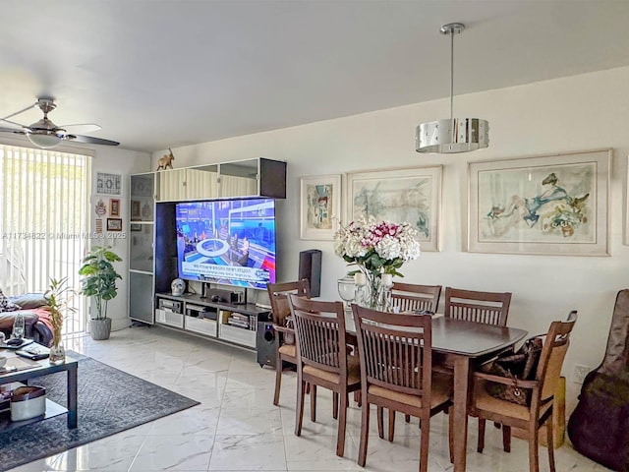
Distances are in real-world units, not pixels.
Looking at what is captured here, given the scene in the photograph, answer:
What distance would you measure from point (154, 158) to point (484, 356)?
17.7 ft

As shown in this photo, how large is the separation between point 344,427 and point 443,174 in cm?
210

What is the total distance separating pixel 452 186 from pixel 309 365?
183cm

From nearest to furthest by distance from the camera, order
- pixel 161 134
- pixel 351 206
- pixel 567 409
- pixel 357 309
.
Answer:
pixel 357 309, pixel 567 409, pixel 351 206, pixel 161 134

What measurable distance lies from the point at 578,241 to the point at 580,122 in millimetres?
806

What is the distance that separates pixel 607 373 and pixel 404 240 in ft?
4.85

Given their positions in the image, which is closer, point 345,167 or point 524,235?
point 524,235

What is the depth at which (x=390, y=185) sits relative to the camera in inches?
158

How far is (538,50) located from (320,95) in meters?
1.59

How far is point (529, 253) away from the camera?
3279mm

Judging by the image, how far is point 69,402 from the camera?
3.04 m

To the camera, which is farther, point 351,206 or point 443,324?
point 351,206

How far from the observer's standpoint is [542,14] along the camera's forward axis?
7.32ft

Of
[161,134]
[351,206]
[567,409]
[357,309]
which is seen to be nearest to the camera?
[357,309]

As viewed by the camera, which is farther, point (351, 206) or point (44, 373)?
point (351, 206)

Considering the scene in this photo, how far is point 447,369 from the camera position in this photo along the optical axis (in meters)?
2.68

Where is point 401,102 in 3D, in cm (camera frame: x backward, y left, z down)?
(-383, -73, -112)

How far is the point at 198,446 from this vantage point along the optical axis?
2.83 m

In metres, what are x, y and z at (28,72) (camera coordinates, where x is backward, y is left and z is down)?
(-3.08, 1.94, -1.11)

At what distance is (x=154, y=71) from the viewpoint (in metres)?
3.05

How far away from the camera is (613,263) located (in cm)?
296

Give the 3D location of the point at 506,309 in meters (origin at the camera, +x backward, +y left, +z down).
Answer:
(-3.13, -1.32, 0.50)

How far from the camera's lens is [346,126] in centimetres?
434
